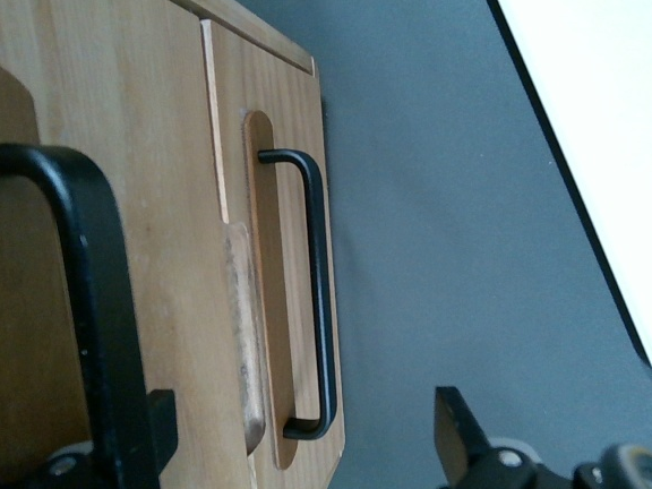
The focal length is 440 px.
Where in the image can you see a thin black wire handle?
(92, 301)

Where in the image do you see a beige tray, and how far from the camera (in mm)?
(607,109), 292 mm

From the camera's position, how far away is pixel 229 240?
0.220 metres

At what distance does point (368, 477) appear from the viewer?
0.406m

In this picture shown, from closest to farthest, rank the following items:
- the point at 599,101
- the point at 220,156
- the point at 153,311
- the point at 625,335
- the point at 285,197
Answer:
the point at 153,311 → the point at 220,156 → the point at 285,197 → the point at 599,101 → the point at 625,335

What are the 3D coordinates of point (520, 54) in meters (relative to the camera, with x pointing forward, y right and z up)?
(0.304, 0.137, 0.134)

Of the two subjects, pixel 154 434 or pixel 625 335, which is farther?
pixel 625 335

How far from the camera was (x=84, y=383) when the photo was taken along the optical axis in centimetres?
9.8

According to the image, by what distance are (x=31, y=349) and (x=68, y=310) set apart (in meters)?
0.014

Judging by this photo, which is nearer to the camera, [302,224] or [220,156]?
[220,156]

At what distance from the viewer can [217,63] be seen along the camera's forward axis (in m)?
0.208

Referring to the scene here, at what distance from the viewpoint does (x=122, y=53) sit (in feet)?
0.508

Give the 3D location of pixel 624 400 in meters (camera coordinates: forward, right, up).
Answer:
(0.323, 0.224, -0.117)

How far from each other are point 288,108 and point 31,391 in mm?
218

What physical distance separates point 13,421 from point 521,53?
34.2 centimetres

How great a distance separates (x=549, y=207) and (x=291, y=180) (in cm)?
19.0

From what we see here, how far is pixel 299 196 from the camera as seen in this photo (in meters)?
0.291

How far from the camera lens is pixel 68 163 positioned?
98 mm

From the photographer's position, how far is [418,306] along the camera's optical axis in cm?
36.3
